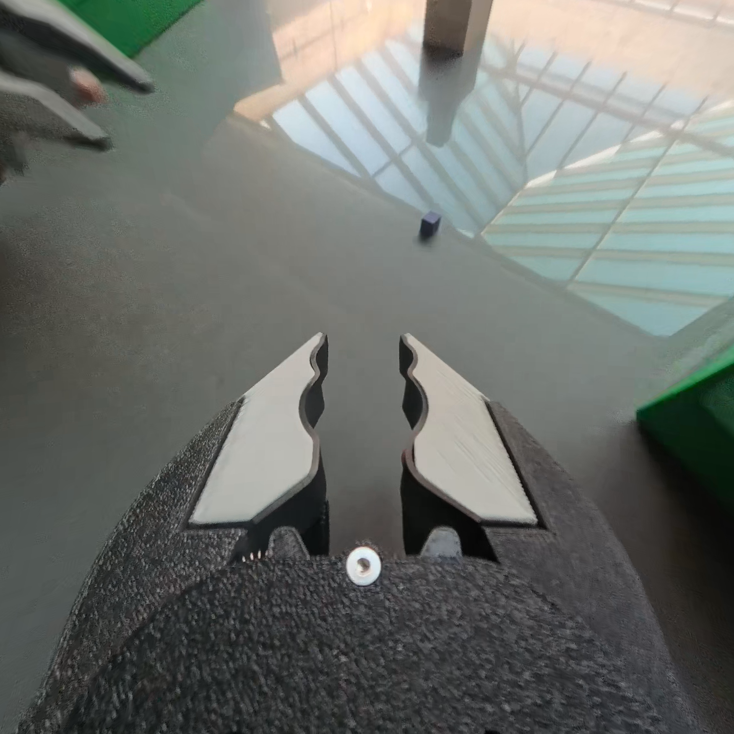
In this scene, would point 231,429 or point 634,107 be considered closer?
point 231,429

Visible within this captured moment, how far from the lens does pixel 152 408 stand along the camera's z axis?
0.590 feet

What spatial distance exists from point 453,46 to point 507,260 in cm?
28.2

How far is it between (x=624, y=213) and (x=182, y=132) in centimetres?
38.1

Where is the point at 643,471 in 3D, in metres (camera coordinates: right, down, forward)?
(0.139, 0.052, 0.154)

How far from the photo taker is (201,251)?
22.7 cm

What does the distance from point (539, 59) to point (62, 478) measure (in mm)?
523

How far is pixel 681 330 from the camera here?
0.184 metres

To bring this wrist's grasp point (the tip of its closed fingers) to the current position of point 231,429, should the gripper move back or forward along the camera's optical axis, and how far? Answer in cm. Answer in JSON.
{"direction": "back", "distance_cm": 6.9}

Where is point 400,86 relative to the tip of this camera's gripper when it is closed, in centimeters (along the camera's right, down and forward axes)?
(3.3, -26.3, 15.1)

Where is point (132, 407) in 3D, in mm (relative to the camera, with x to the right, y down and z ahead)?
(-137, 24, 180)

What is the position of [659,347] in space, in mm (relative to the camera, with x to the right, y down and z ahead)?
(171, -11, 181)

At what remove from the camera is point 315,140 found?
27.5cm

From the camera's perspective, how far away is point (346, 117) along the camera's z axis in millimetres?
287

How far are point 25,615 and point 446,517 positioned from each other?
20.6 centimetres

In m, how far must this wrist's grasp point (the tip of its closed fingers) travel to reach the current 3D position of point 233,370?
0.090

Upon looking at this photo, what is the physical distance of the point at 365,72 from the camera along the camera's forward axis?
0.317 meters

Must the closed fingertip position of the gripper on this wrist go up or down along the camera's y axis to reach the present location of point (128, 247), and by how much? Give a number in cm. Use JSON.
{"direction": "up", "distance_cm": 7.6}

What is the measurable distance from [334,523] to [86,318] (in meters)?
0.212

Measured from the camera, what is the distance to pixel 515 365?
18.1cm

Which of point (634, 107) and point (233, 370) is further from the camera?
point (634, 107)

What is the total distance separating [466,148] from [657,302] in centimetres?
18.8

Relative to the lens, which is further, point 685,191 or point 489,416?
point 685,191

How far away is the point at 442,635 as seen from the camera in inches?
1.73

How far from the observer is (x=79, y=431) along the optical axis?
0.578 ft

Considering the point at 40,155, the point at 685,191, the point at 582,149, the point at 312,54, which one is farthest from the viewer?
the point at 312,54

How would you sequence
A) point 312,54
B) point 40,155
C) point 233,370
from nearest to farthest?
1. point 233,370
2. point 40,155
3. point 312,54
